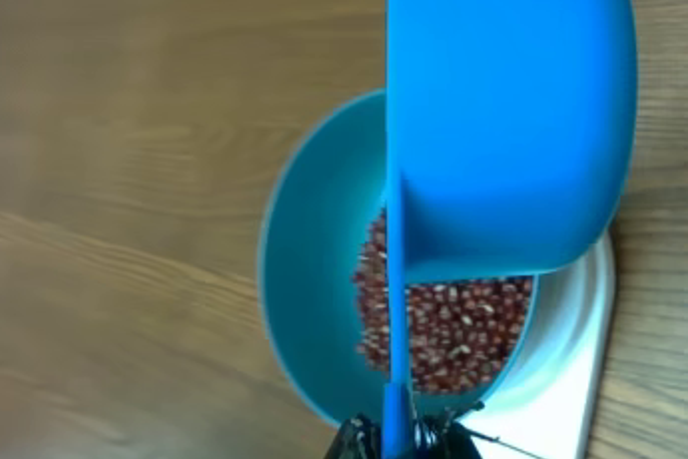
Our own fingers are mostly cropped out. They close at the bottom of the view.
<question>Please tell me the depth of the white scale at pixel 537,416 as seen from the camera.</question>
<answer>Somewhere near 0.340 m.</answer>
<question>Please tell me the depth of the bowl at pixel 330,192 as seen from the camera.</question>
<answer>Somewhere near 0.373 m.</answer>
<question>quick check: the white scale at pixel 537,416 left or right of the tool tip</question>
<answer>Should be right.</answer>
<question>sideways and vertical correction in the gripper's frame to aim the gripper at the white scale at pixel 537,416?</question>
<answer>It's 0.059 m right and 0.165 m down.</answer>
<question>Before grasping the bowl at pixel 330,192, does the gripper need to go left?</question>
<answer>Yes.</answer>
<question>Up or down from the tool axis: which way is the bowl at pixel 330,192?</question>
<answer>You'd move down.</answer>
